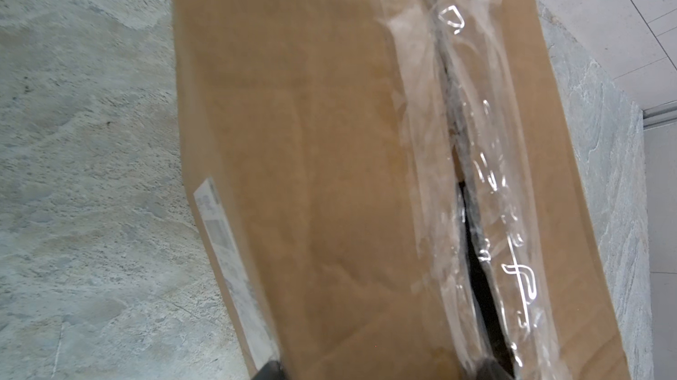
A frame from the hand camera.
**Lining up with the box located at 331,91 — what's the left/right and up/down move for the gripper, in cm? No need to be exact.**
1 cm left; 8 cm up

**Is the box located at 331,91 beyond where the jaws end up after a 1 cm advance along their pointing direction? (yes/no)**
yes

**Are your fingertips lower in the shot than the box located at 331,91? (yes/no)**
yes

